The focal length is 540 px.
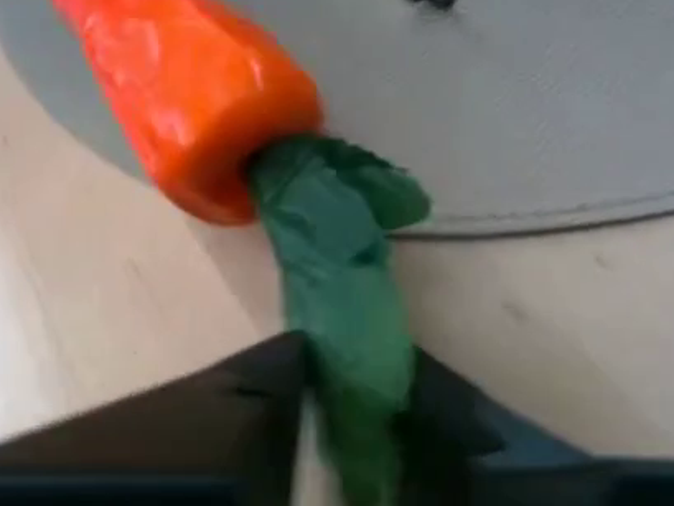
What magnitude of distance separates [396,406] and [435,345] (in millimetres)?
25

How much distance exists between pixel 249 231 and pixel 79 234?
5.1cm

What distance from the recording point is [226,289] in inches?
4.72

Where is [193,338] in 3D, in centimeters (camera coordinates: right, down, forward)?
(-3.3, 1.9, 11.8)

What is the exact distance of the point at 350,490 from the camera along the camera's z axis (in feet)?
0.29

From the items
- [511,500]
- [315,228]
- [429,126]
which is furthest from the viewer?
[429,126]

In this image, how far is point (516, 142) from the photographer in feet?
0.36

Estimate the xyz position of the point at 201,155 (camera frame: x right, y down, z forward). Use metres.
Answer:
(-0.024, -0.017, 0.091)

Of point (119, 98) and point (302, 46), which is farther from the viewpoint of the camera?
point (302, 46)

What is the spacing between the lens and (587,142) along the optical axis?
107mm

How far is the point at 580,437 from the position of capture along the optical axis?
9.3 cm

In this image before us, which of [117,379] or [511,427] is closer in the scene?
[511,427]

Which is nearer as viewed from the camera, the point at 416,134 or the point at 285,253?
the point at 285,253

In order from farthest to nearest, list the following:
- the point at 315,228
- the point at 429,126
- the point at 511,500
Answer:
the point at 429,126 → the point at 315,228 → the point at 511,500

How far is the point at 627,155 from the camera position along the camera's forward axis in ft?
0.35

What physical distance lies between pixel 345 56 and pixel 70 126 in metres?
0.09

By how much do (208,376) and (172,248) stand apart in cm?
6.6

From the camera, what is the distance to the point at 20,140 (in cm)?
15.5

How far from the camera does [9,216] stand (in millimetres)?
147

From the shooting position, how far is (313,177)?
0.10 meters

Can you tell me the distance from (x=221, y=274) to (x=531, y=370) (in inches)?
2.65

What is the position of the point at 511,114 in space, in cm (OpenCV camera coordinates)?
(3.5, -2.8, 11.3)

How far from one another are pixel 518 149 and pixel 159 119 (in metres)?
0.07
